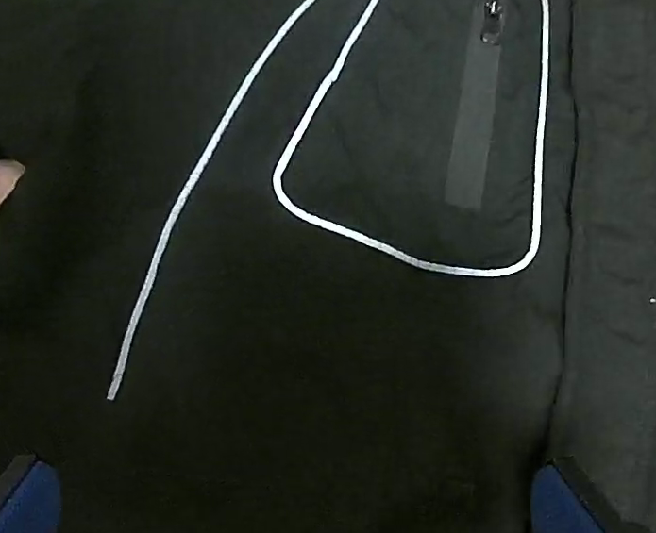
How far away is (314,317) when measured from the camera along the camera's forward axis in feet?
0.651

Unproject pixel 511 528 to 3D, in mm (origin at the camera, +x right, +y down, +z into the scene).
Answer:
(64, 89, 178)

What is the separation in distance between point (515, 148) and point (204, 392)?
150 millimetres

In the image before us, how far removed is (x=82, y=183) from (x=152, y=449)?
10.6 centimetres

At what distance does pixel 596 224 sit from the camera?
8.28 inches

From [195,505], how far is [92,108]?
15.9 centimetres

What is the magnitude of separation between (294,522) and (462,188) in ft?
0.441

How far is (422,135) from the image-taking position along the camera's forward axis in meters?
0.220

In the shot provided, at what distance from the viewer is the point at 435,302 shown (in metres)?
0.201

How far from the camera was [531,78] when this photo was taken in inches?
8.95

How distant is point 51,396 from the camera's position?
188 mm

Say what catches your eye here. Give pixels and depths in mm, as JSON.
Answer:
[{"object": "zipped chest pocket", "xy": [425, 120], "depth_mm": 221}, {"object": "black jacket", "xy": [303, 253], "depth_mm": 205}]

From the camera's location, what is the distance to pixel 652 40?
233mm

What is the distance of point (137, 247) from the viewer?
0.676 feet

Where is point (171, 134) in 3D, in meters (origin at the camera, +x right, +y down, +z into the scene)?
(-0.061, -0.052, 0.217)
